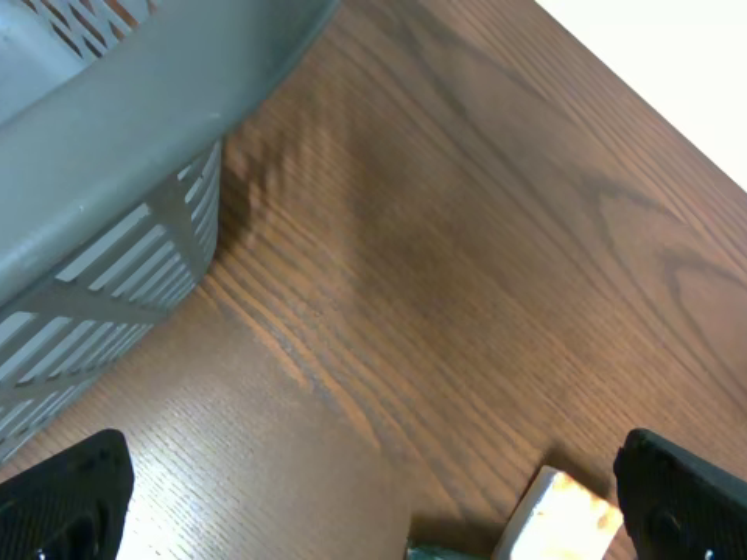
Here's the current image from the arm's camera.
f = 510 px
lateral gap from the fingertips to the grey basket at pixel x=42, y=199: left: 5.0 cm
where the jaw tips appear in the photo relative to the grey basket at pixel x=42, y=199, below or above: below
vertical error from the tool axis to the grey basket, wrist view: up: 4.9 cm
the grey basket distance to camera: 7.8 cm
